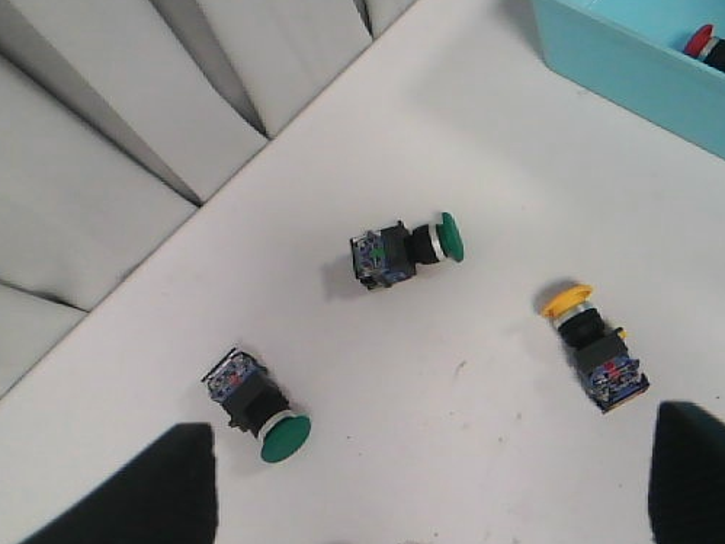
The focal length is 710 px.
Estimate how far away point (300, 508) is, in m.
0.477
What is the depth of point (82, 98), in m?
0.413
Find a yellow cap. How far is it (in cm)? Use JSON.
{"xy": [570, 298], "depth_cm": 46.4}
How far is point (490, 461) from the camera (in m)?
0.466
